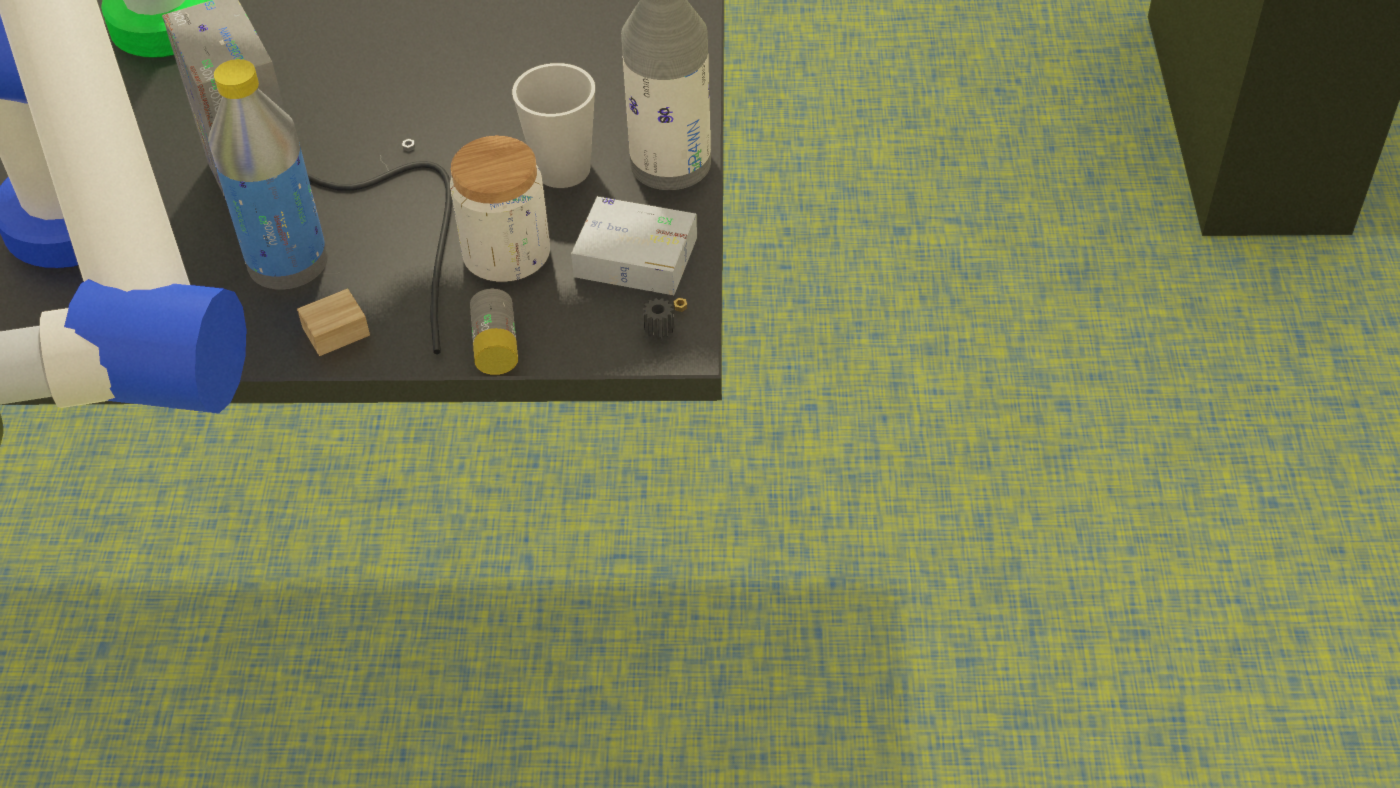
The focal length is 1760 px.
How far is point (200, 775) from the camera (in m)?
1.922
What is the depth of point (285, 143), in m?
1.327
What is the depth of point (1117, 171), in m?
2.521
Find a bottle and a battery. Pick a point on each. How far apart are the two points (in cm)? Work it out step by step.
Bottle: pixel (265, 182), depth: about 133.4 cm
Battery: pixel (493, 331), depth: about 133.8 cm
Gap in the image plane: about 20.5 cm
Depth gap = 133.8 - 133.4 = 0.4 cm
Distance = sqrt(gap in the image plane^2 + depth gap^2) = sqrt(20.5^2 + 0.4^2) = 20.5 cm
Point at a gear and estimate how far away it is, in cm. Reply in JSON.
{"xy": [658, 318], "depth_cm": 135.9}
